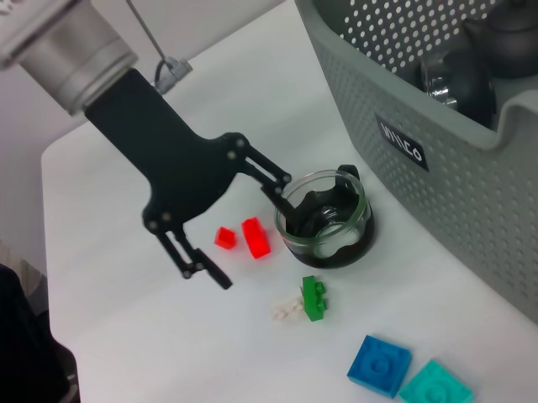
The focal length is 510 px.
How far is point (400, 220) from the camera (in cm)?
41.3
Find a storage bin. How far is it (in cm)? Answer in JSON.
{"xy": [471, 176], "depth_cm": 26.4}
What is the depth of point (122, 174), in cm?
64.4
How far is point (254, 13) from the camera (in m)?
0.791
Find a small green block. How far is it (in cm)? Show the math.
Pixel: (313, 297)
Edge pixels: (312, 275), (315, 320)
Size in the image = √((315 - 312)² + (320 - 275)²) = 45 px
True size ≈ 3.4 cm
Depth = focal length × true size / size in the image = 510 × 3.4 / 45 = 38.5 cm
